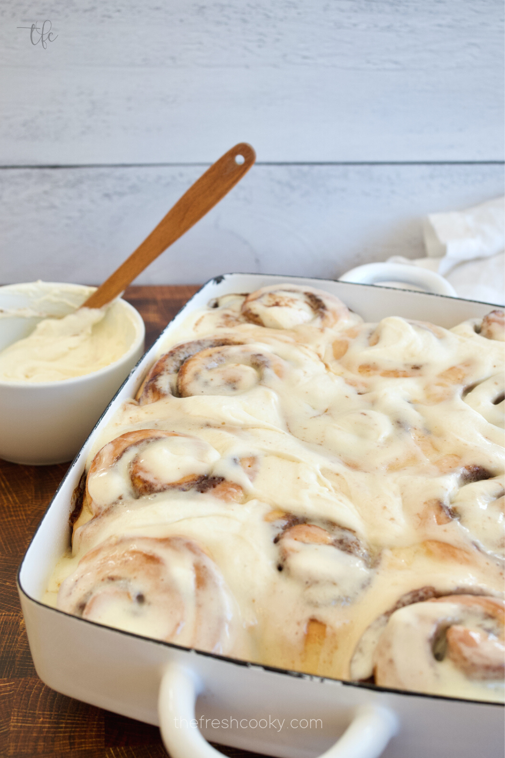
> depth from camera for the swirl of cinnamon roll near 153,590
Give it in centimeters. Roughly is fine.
40
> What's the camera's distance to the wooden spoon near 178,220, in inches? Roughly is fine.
24
